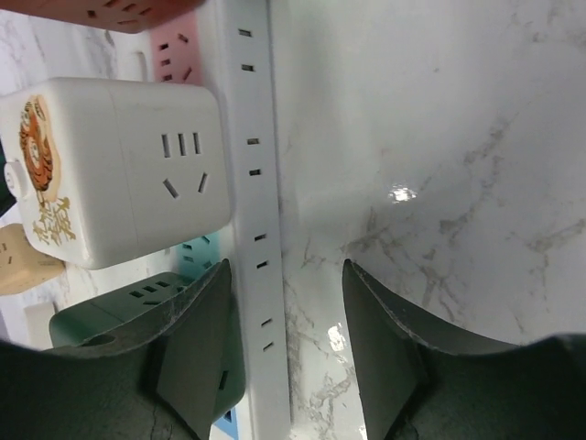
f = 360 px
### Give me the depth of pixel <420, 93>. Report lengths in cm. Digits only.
11.9

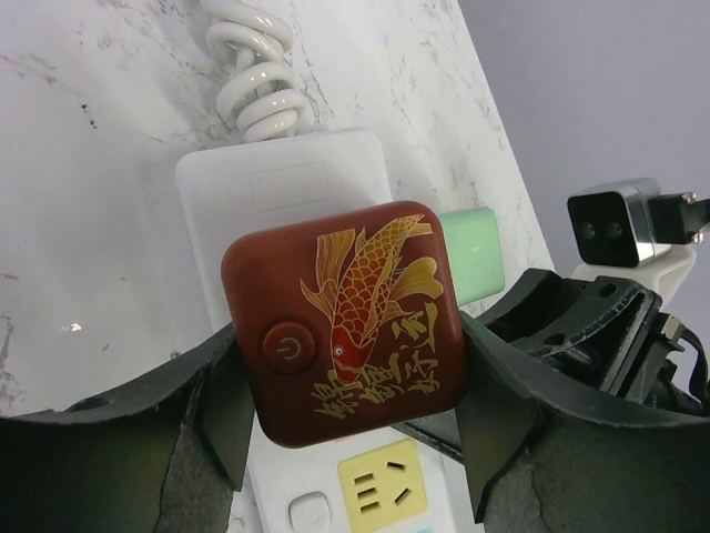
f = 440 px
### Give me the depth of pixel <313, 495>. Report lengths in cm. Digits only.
17.2

